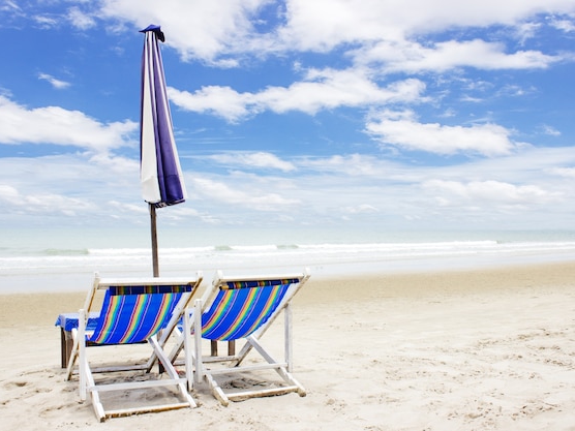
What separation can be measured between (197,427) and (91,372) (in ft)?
4.26

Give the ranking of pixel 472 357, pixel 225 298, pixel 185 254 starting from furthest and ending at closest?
pixel 185 254, pixel 472 357, pixel 225 298

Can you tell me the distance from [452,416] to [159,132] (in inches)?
122

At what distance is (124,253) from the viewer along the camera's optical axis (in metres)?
29.1

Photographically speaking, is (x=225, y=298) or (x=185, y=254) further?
(x=185, y=254)

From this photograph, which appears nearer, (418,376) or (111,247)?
(418,376)

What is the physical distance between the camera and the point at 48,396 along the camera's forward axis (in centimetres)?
426

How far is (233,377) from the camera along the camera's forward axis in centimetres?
486

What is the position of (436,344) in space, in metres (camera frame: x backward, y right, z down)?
(-5.96, 1.56, 1.35)

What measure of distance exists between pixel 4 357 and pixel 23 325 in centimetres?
253

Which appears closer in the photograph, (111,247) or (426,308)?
(426,308)

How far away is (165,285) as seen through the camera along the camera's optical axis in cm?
387

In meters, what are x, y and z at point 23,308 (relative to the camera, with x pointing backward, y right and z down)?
(-10.01, -4.63, 1.63)

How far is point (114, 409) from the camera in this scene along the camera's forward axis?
13.1ft

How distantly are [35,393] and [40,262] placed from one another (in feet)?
66.3

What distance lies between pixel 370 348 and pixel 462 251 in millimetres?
24358

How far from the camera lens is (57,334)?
7672mm

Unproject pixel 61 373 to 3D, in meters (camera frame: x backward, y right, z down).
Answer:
(-5.00, -1.98, 1.39)

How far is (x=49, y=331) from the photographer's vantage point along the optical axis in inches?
311

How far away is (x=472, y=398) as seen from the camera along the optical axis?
13.2 feet

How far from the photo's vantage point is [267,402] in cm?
407

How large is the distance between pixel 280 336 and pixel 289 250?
2437 cm

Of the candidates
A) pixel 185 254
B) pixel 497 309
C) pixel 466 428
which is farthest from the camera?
pixel 185 254
